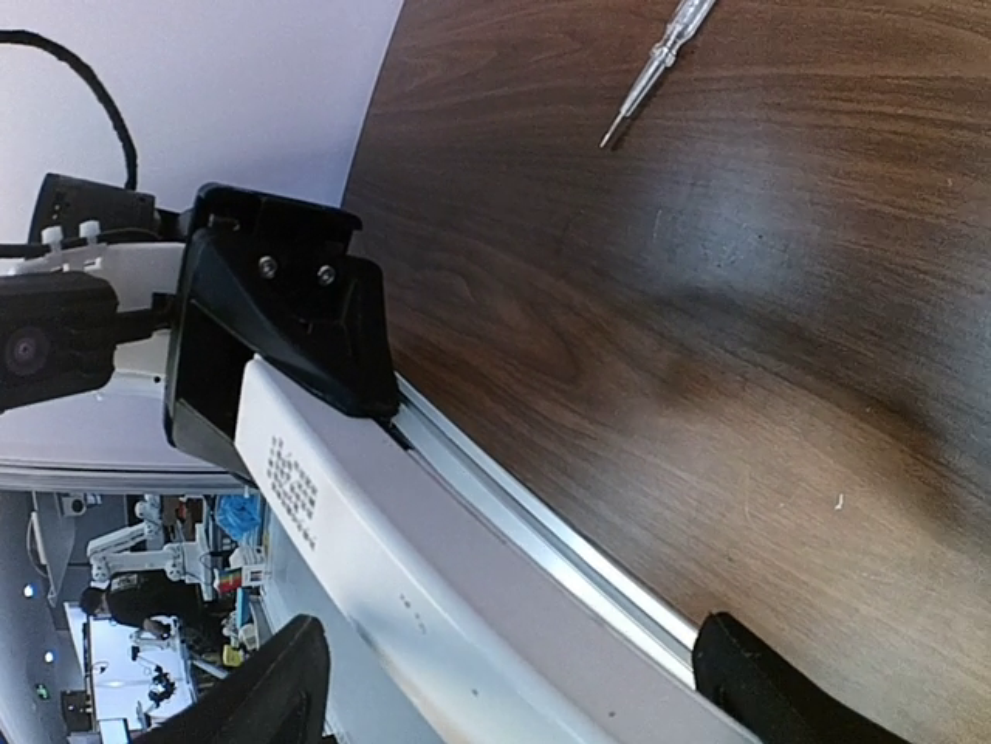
Prompt: If the image were rotated 90 degrees counterclockwise, would the screwdriver located at (658, 62) be above or below the remote control located at (465, 605)?
a: above
b: below
Response: a

Prompt: If you stood in front of the camera looking at it, would the screwdriver located at (658, 62) be on your left?
a: yes
b: no
Response: a

